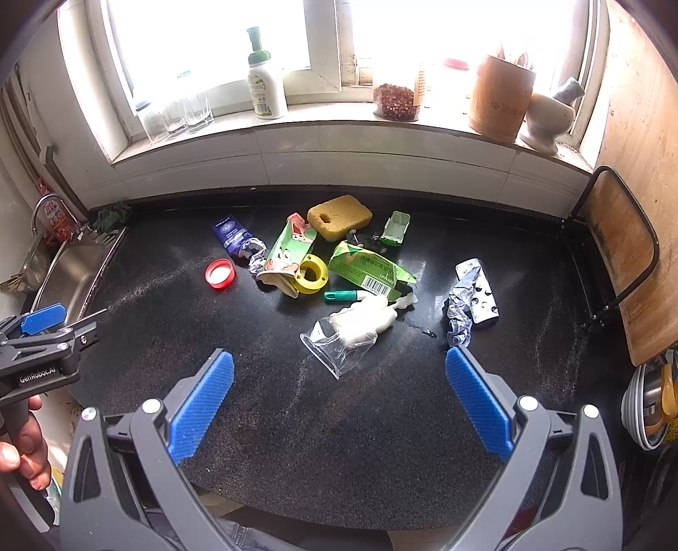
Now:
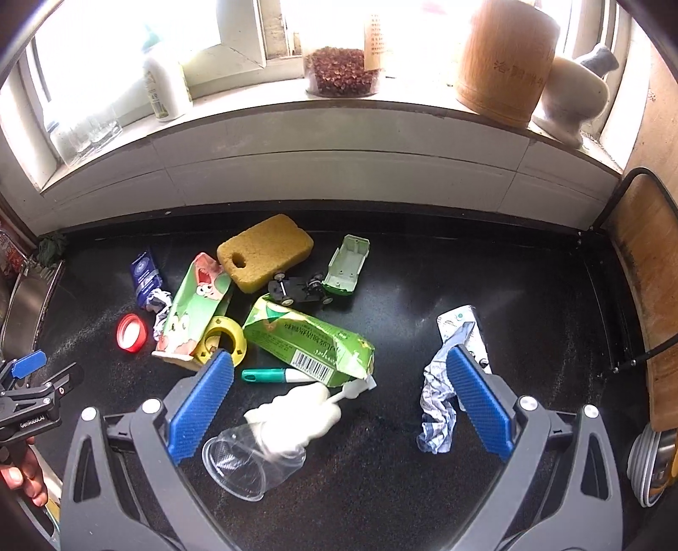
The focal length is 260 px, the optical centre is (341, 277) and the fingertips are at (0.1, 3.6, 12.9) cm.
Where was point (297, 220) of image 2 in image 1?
[359, 199]
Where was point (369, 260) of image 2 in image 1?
[409, 228]
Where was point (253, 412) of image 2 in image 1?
[336, 314]
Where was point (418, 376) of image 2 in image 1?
[445, 301]
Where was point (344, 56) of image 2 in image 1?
[398, 93]
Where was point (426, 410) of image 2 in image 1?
[452, 316]
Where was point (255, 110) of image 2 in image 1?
[342, 122]
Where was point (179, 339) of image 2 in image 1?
[284, 263]
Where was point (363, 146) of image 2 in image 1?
[406, 152]
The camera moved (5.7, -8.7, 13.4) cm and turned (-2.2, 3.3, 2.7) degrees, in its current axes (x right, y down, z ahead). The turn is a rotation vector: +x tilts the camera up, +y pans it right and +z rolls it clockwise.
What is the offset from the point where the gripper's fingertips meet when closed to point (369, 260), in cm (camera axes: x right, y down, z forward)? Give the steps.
Same point in image 1: (409, 228)
Lens distortion: small
Corrected for the turn = (409, 228) rotated by (2.2, -3.3, -2.7) degrees = (391, 215)
Shift in y = 215 - 260 = -45 px
Pixels from centre = 215 - 277 = -62 px
Depth = (focal length · move down - pixels from centre · move ahead) / shift = (260 · (-8.7) - (-62) · 13.4) / (-45) = (-2262 - (-830.8)) / (-45) = -1431.2 / (-45) = 31.8 cm
Right of the camera = (x - centre x) · depth / focal length = (369 - 341) · 31.8 / 260 = 3.4 cm
Down from the camera = (y - centre y) · depth / focal length = (260 - 277) · 31.8 / 260 = -2.1 cm
From the fingertips = (right, down, depth) - fingertips = (3.4, -2.1, 31.8) - (0.1, 3.6, 12.9) = (3.3, -5.7, 18.9) cm
Is that point where the fingertips would close? no
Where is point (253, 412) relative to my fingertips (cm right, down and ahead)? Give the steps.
Same point in image 1: (336, 314)
Lens distortion: too large to triangulate
Depth by eye ≈ 20.2 cm
Right of the camera ≈ -7.9 cm
Down from the camera ≈ 12.2 cm
From the fingertips = (right, down, depth) - fingertips = (-7.9, 12.2, 20.2) - (0.1, 3.6, 12.9) = (-8.0, 8.6, 7.3) cm
Is that point where the fingertips would close? no
